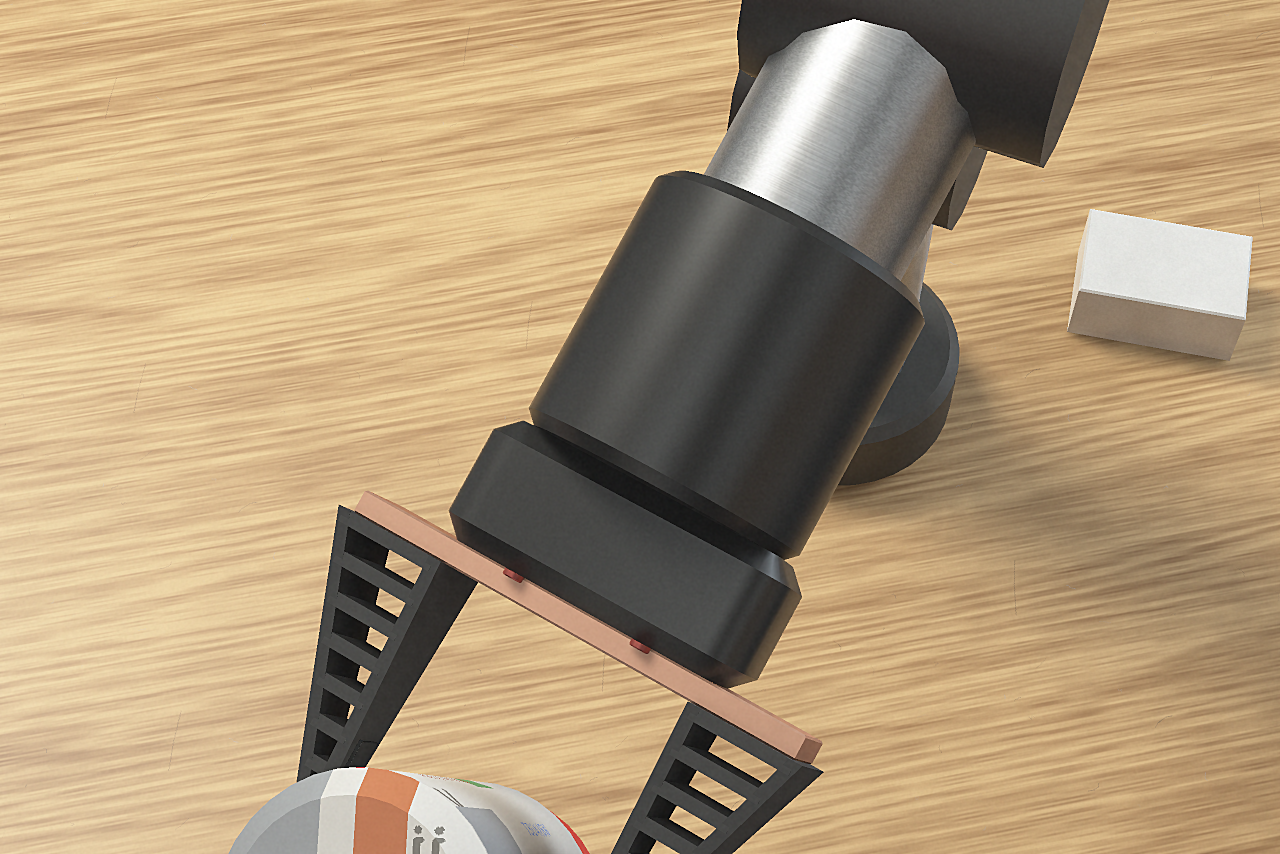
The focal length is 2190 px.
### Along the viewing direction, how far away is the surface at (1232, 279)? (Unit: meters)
I'd say 0.836 m.

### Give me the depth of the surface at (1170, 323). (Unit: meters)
I'd estimate 0.838 m.

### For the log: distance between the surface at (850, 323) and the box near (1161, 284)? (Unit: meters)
0.389 m

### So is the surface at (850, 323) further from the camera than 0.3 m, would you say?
Yes.

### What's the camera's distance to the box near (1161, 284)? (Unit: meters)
0.835 m, roughly.

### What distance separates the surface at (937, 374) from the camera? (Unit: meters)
The depth is 0.802 m.

